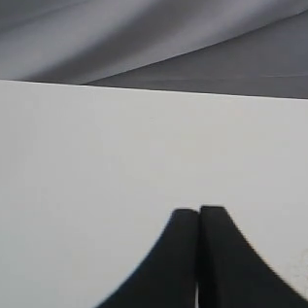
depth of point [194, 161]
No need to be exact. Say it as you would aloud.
five hundred twenty-four millimetres

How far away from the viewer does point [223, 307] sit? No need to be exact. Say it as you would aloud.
seventy-three millimetres

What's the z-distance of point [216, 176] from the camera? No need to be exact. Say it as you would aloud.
four hundred ninety-nine millimetres

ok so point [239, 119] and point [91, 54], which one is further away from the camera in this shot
point [91, 54]

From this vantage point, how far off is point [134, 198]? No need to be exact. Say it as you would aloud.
four hundred sixty-nine millimetres

